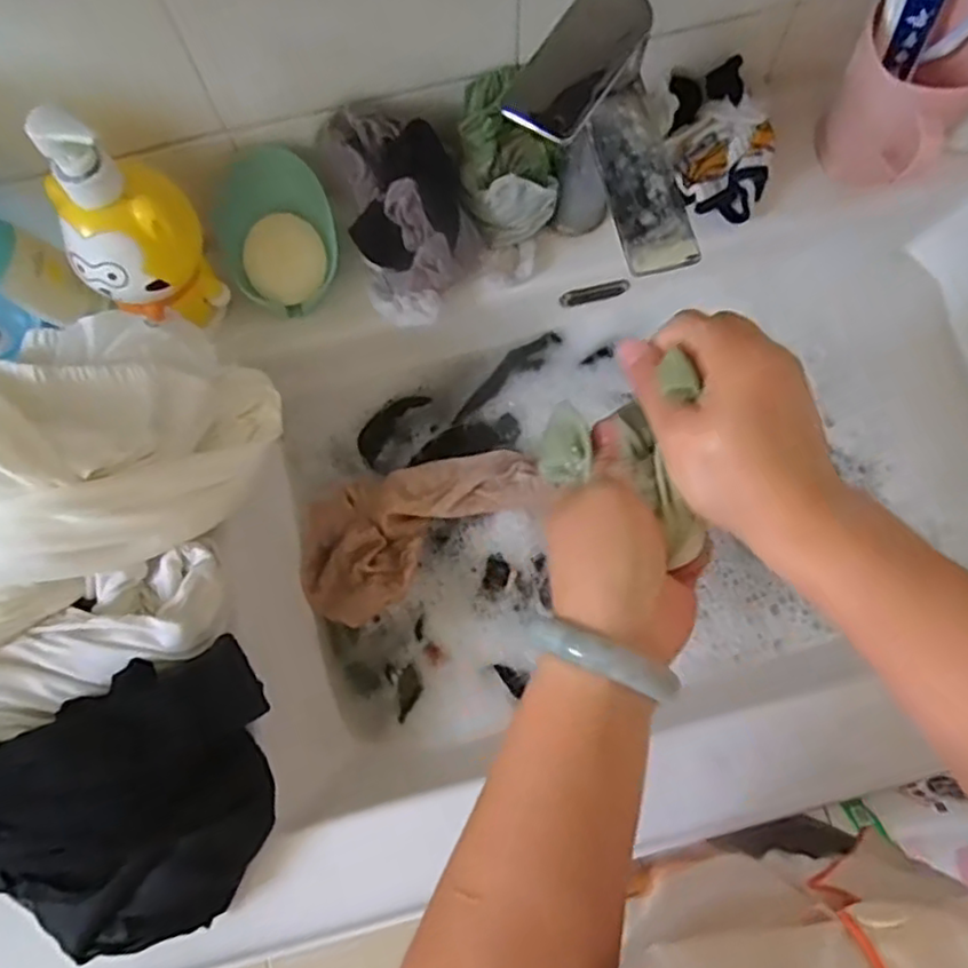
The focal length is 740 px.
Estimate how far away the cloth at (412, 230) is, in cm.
51.5
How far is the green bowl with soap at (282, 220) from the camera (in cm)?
53.8
